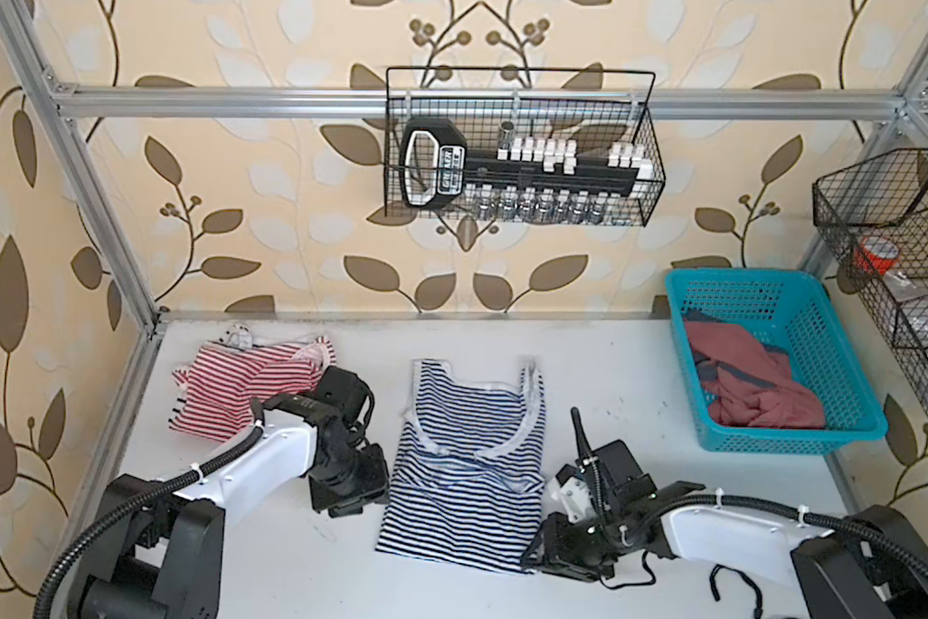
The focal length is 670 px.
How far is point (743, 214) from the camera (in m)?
1.10
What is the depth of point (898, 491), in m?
0.98
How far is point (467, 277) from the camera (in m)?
1.20
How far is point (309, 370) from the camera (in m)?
1.08
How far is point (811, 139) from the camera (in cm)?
99.2
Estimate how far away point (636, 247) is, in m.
1.15
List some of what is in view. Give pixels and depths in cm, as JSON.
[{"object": "red capped plastic bottle", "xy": [876, 253], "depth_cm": 89.9}, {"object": "teal plastic laundry basket", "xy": [772, 365], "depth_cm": 113.1}, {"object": "black socket tool set", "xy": [526, 180], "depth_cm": 85.4}, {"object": "aluminium frame", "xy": [70, 105], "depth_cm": 92.9}, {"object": "pink red garment", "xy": [790, 404], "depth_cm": 102.5}]
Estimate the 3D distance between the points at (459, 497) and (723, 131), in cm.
66.3
